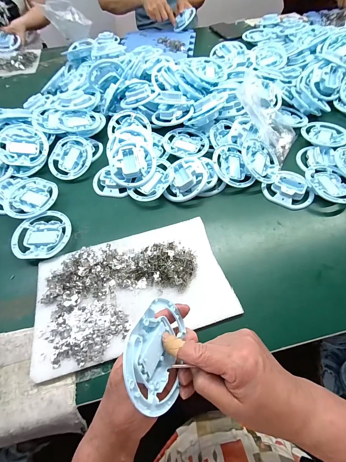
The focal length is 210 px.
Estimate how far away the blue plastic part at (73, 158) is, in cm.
49.7
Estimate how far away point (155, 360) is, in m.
0.23
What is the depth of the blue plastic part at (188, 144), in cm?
50.4
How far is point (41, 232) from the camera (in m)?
0.40
